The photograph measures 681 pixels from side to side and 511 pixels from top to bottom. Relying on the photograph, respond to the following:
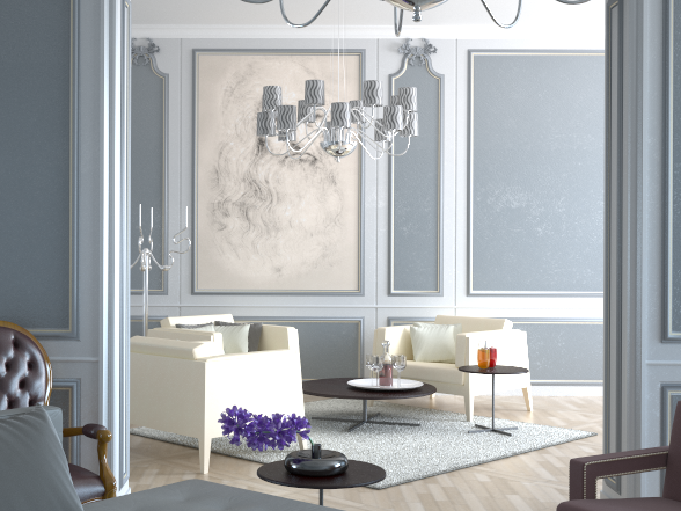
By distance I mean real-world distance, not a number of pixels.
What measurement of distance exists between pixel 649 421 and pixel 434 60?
165 inches

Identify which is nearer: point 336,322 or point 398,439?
point 398,439

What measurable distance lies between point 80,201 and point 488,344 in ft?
9.83

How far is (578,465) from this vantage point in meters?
3.16

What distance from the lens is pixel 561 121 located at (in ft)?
25.5

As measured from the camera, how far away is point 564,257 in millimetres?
7768

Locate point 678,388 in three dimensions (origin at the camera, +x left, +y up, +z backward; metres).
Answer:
(-1.32, -0.52, -4.10)

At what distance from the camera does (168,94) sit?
762 cm

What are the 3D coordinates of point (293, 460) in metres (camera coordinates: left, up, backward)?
(0.15, -0.64, -3.22)

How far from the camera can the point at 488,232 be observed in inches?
305

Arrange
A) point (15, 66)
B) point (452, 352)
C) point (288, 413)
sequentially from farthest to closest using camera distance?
1. point (452, 352)
2. point (288, 413)
3. point (15, 66)

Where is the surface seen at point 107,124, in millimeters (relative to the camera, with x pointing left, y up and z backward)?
(921, 517, -4004)

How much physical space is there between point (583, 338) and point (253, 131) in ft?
9.55

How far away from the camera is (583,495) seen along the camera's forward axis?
3151 millimetres

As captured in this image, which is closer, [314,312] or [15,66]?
[15,66]

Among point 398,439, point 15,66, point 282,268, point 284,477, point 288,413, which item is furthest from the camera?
point 282,268

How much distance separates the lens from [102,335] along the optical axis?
13.1 feet

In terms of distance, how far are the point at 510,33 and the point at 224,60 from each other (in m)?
2.14

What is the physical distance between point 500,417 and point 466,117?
230 centimetres

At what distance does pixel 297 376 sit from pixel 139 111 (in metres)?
3.01

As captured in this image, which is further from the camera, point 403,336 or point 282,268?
point 282,268

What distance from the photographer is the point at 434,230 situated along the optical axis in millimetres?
7720

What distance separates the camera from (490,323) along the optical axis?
23.3ft
